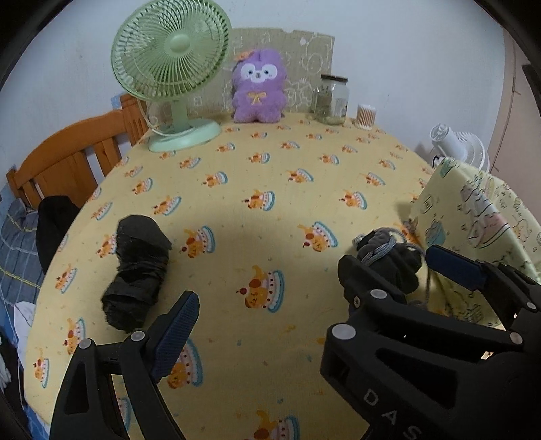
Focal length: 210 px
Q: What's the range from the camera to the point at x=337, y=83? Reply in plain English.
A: The z-distance from the camera to the point at x=337, y=83 is 407 mm.
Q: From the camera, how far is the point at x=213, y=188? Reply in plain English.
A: The range from the camera to the point at x=213, y=188 is 262 mm.
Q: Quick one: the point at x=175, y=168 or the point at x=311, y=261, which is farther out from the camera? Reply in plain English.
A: Of the point at x=311, y=261 and the point at x=175, y=168, the one farther from the camera is the point at x=175, y=168.
